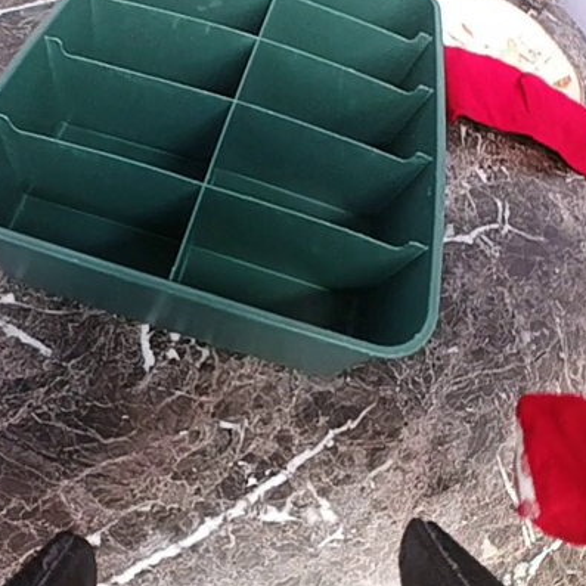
- claw alignment to the bundled bright red fabric sock located at (x=507, y=99) (centimeters; count right and up as positive): +22.9, +8.0
- fingers to the bundled bright red fabric sock located at (x=507, y=99) forward along the gripper's axis (centimeters): 34.4
